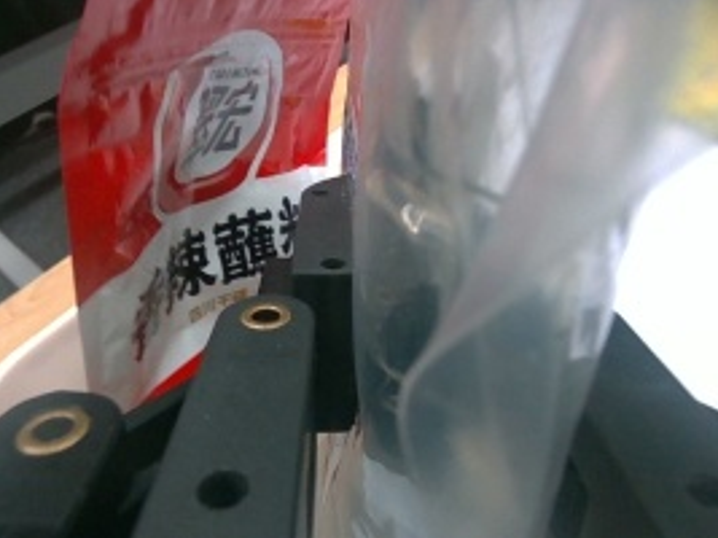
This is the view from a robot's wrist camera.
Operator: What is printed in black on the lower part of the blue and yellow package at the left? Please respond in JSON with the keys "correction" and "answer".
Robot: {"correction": "The package at the left is red and white, not blue and yellow.", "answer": "Large Chinese characters are printed in black on its lower part."}
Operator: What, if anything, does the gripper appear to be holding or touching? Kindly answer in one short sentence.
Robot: The gripper appears to be holding a translucent, clear plastic item that resembles a bag or wrapper.
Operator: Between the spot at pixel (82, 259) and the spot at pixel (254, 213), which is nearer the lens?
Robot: The spot at pixel (82, 259) is closest.
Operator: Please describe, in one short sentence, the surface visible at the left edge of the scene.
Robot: A light wood-coloured edge is visible at the left, beside a pale, whitish surface.
